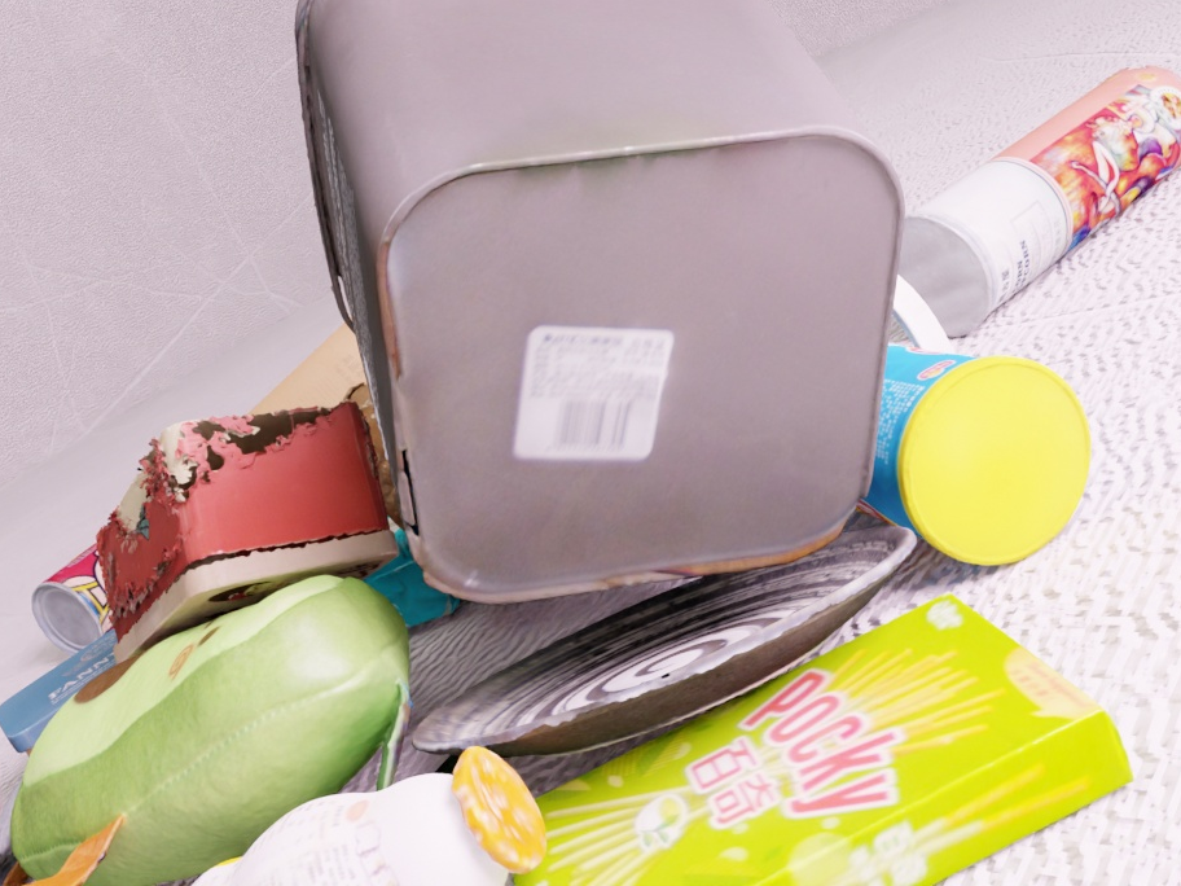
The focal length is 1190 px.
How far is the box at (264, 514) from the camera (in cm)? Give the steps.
Opposite edges: (98, 562), (375, 460)
True span ≈ 12.6 cm
Span in the image = √((375 - 98)² + (562 - 460)²) = 295 px
Depth = focal length · true span / span in the image = 1190 · 12.6 / 295 = 50.8 cm
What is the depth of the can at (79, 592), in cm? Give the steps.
Opposite edges: (91, 547), (113, 647)
True span ≈ 7.6 cm
Span in the image = √((113 - 91)² + (647 - 547)²) = 102 px
Depth = focal length · true span / span in the image = 1190 · 7.6 / 102 = 88.7 cm
